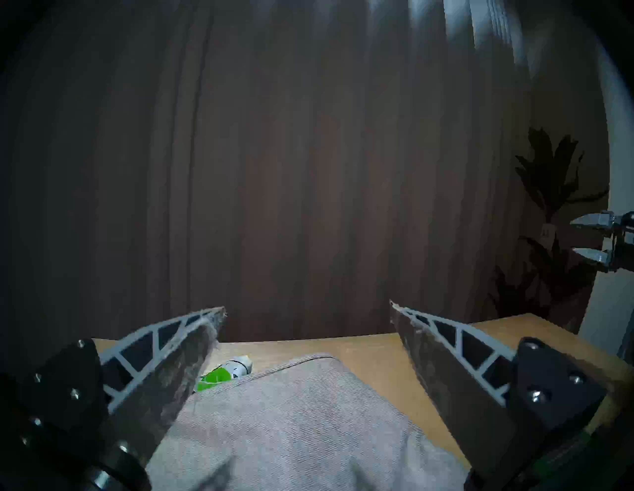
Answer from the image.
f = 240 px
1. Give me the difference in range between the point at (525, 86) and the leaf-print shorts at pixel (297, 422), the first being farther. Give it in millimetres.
approximately 972 mm
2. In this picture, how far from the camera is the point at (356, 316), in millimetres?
approximately 1114 mm
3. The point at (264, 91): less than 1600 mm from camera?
yes
